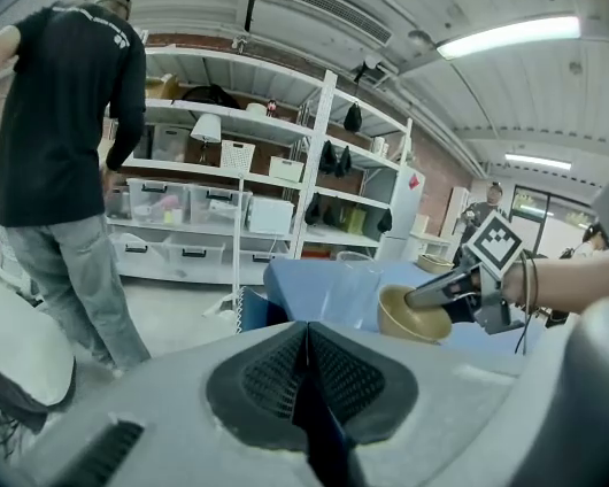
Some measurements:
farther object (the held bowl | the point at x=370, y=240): point at x=370, y=240
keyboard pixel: not in this picture
